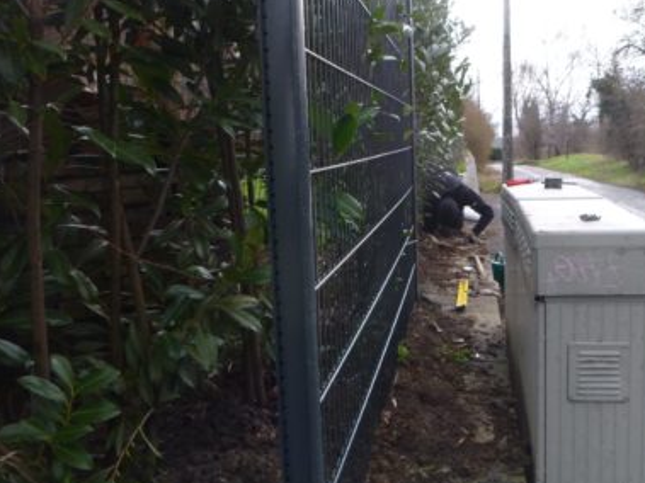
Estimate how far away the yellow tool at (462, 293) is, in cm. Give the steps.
Opposite edges: (464, 278), (461, 309)
True size parallel to the image plane ~ 29.3 cm
Size in pixels = sqrt((464 - 461)**2 + (309 - 278)**2) = 31 px
Focal length ~ 810 px
Distance from the camera = focal length * true size / size in pixels = 810 * 29.3 / 31 = 765.6 cm
